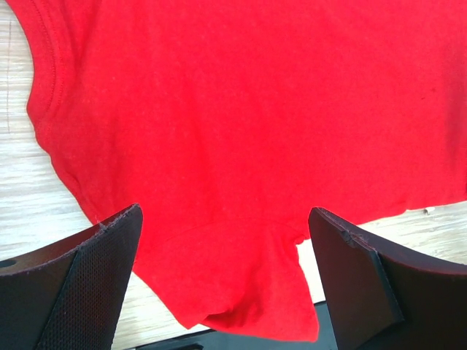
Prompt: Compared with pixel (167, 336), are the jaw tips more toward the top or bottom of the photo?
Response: Top.

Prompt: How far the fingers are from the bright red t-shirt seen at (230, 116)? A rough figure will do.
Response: 19 centimeters.

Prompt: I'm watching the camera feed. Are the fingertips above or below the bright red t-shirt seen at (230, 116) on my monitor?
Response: Below.

